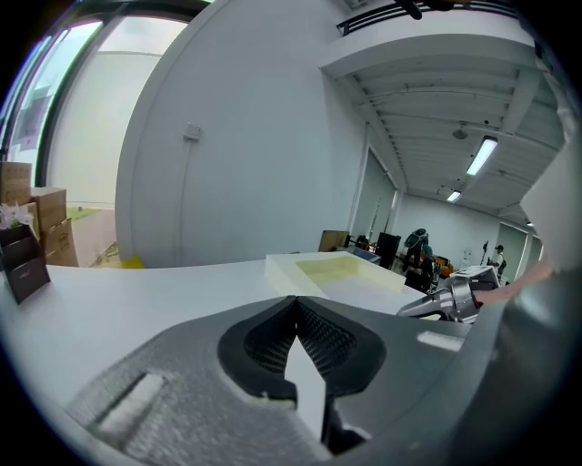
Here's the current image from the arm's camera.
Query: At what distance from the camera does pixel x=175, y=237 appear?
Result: around 65.7 cm
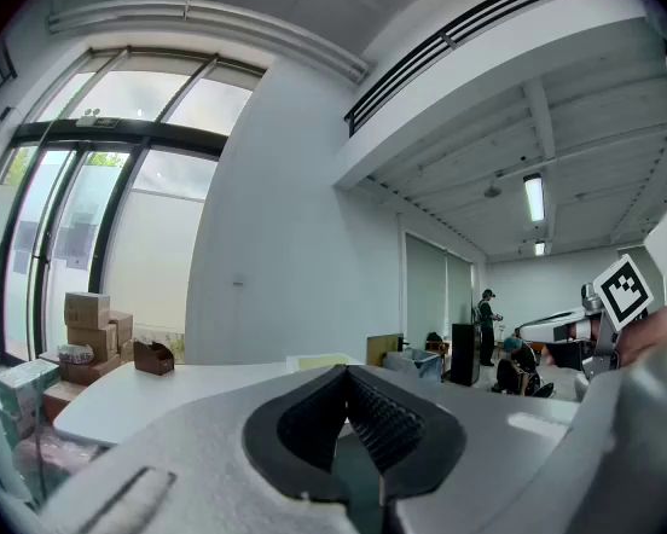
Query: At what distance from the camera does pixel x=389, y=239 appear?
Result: around 239.6 cm
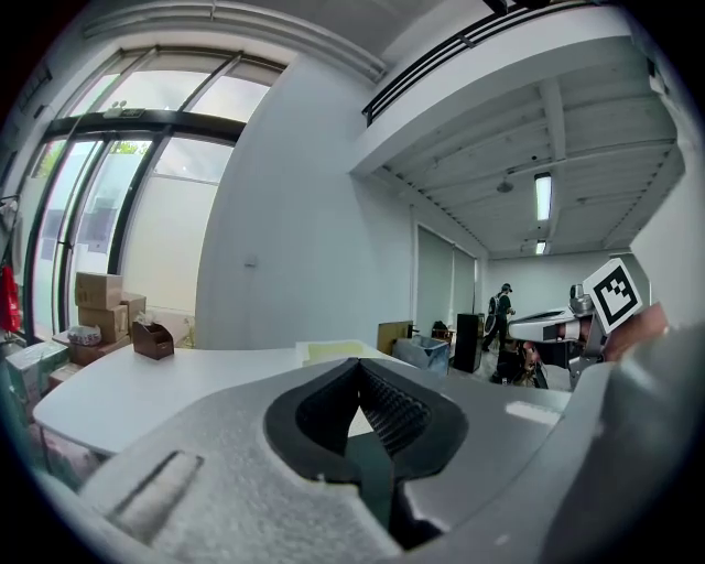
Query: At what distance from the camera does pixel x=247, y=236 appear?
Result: around 114.0 cm
